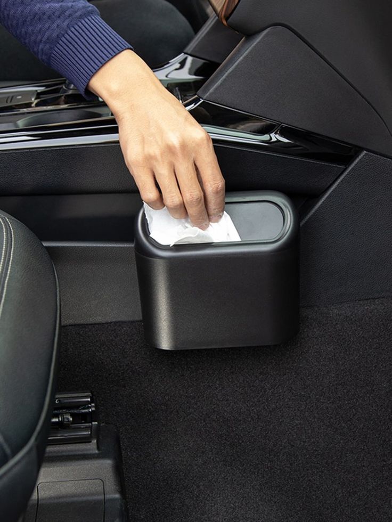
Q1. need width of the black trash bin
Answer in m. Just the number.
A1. 0.20

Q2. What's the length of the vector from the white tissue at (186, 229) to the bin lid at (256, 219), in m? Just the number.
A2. 0.10

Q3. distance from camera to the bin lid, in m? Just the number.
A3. 1.25

